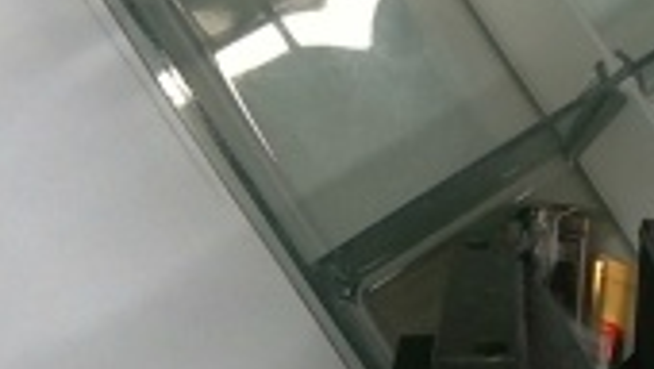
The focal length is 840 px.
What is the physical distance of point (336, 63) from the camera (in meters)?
0.152

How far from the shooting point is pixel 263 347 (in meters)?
0.145

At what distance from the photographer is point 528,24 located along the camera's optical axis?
12.9cm

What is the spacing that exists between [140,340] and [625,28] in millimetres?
101

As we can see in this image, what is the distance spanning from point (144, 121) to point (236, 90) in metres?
0.017

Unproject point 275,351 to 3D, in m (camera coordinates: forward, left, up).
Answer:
(0.145, 0.008, -0.029)

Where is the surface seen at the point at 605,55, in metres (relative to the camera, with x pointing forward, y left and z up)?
(0.107, -0.037, 0.017)

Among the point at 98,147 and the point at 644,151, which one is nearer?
the point at 644,151

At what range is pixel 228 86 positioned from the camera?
153 millimetres

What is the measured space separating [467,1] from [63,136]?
0.242ft

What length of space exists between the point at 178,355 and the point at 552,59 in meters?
0.079

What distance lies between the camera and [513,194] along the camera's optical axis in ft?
0.469

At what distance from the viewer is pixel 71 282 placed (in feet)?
0.493

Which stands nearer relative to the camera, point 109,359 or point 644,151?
point 644,151

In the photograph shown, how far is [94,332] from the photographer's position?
148 millimetres

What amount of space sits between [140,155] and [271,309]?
0.114 feet

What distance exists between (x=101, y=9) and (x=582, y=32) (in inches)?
3.46

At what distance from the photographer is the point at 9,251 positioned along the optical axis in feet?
0.500

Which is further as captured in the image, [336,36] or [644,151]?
[336,36]

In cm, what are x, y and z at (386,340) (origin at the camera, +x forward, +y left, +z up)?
(14.1, -1.0, -2.6)

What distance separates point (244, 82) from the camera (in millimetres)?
153
